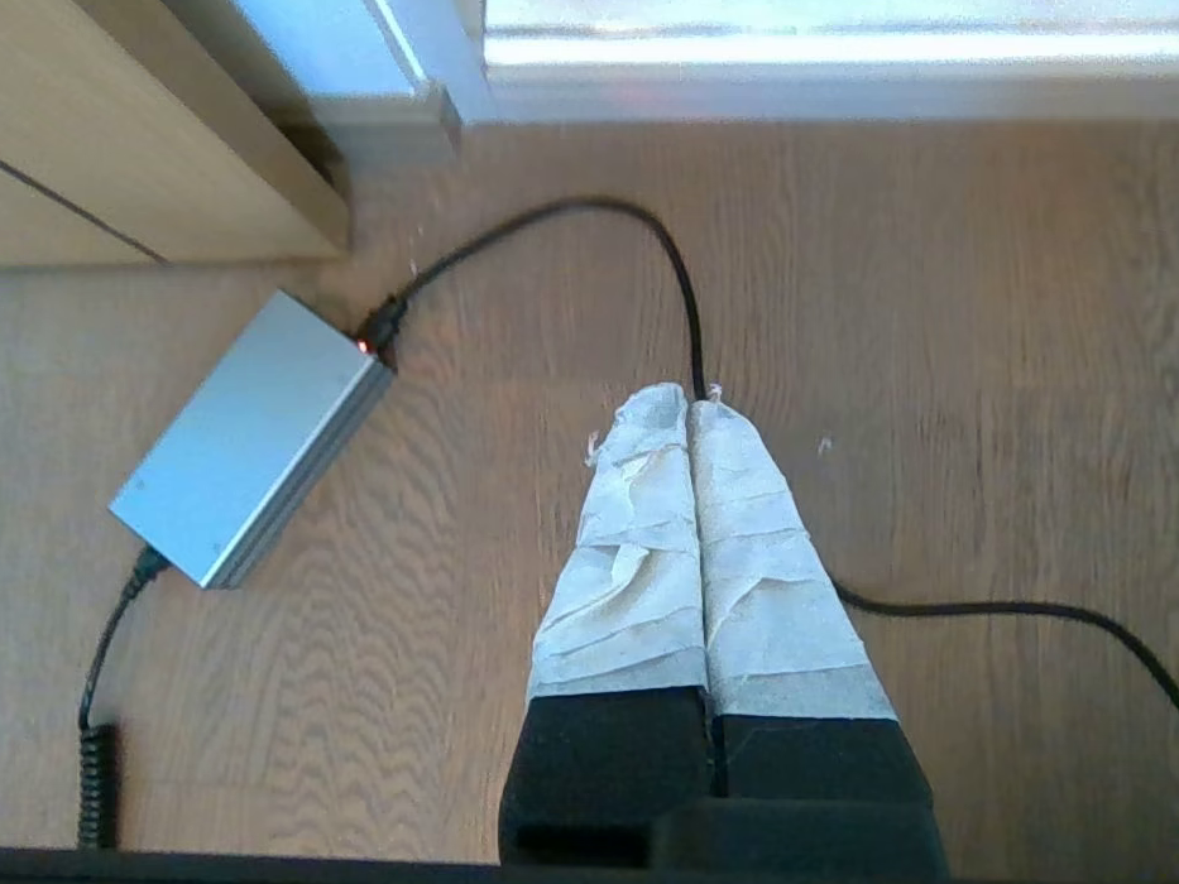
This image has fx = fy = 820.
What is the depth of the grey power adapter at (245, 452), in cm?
62.7
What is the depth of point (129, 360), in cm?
71.3
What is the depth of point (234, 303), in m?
0.71
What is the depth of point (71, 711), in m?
0.68
